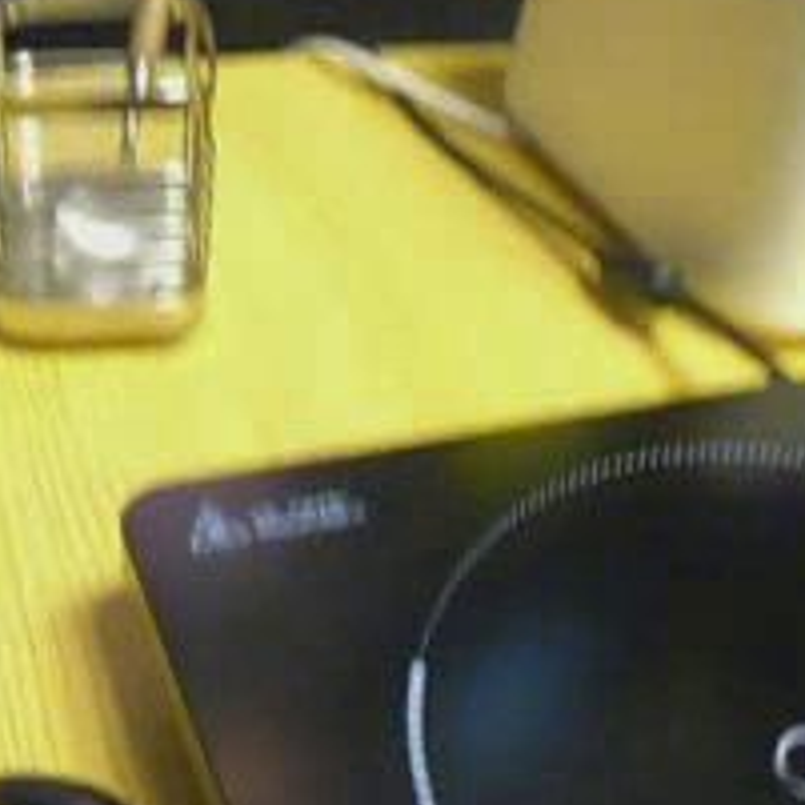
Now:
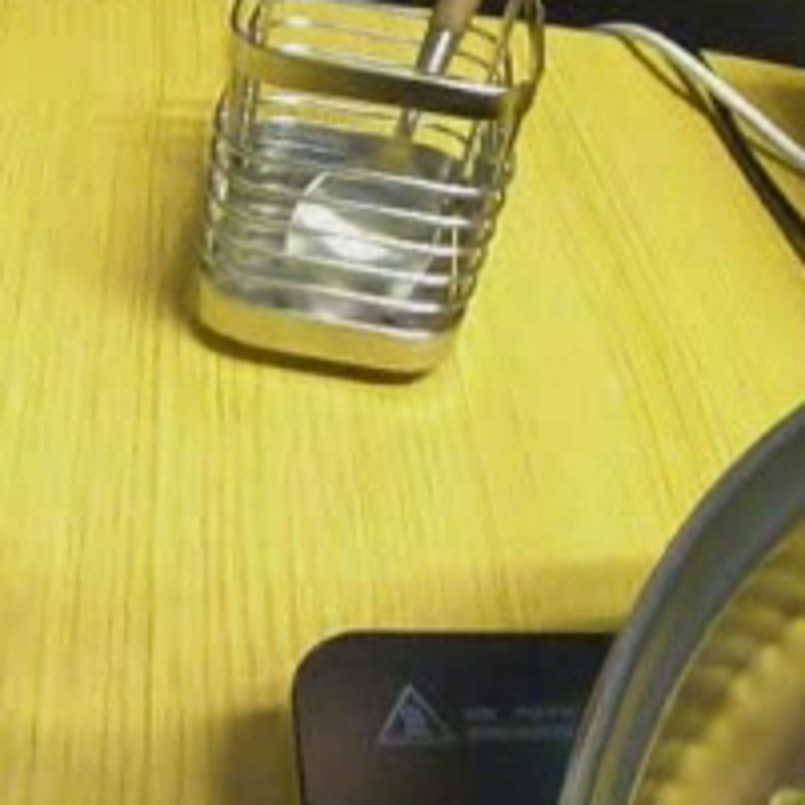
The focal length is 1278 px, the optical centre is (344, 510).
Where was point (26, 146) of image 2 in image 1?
out of view
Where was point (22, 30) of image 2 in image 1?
out of view
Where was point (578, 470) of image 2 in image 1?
[329, 383]
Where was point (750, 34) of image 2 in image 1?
[425, 28]
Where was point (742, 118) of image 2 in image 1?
[419, 95]
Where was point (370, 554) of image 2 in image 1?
[177, 477]
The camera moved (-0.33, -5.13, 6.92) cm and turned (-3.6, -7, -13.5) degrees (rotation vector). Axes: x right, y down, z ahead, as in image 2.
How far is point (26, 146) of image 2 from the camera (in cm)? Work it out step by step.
Same point in image 1: out of view, so can't triangulate
Depth ~ 39.5 cm
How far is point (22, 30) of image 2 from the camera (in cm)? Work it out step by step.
Same point in image 1: out of view, so can't triangulate
Depth ~ 45.1 cm
